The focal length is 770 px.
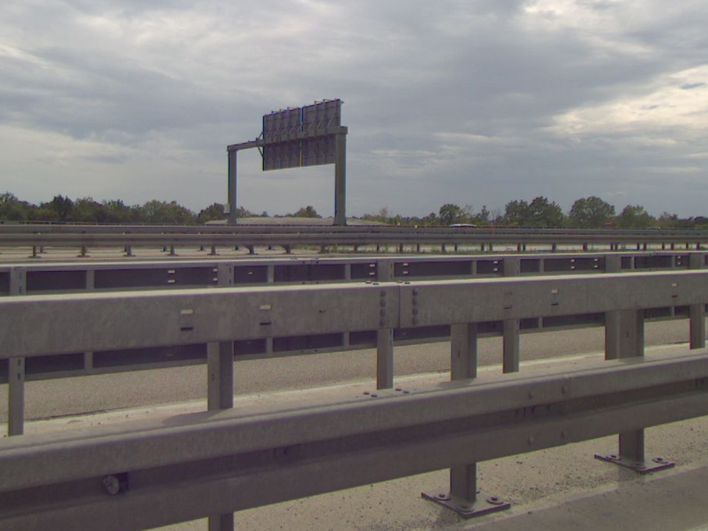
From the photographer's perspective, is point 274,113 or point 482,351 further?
point 274,113

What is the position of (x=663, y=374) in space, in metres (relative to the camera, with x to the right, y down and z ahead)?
(1.55, 0.52, 4.22)

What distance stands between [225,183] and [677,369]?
192 ft

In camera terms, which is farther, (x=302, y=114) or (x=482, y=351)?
(x=302, y=114)

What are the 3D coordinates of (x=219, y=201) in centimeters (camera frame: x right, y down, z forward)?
(-1085, -499, 6090)

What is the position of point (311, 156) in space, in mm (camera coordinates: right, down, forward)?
(-3027, -7227, 52637)

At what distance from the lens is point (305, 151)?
175 ft

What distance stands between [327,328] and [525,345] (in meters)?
6.38

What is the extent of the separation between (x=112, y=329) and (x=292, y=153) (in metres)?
46.1

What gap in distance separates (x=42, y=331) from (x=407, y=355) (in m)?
4.19

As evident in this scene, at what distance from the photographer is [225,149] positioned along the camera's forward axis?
60843mm

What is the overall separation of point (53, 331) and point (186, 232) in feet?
44.2

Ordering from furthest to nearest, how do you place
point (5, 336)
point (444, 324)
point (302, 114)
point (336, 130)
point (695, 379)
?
point (302, 114) → point (336, 130) → point (5, 336) → point (695, 379) → point (444, 324)

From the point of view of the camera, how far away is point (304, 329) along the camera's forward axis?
304cm

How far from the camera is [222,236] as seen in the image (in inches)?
893

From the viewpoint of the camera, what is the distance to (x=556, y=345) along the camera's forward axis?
920cm

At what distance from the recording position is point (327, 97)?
5130 cm

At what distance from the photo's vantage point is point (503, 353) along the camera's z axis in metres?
6.52

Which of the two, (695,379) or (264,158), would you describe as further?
(264,158)

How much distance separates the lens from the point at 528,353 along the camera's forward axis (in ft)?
28.4

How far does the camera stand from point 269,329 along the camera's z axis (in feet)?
9.75

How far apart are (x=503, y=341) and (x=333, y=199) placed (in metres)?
43.3

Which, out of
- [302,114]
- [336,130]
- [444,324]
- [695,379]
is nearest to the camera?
[444,324]
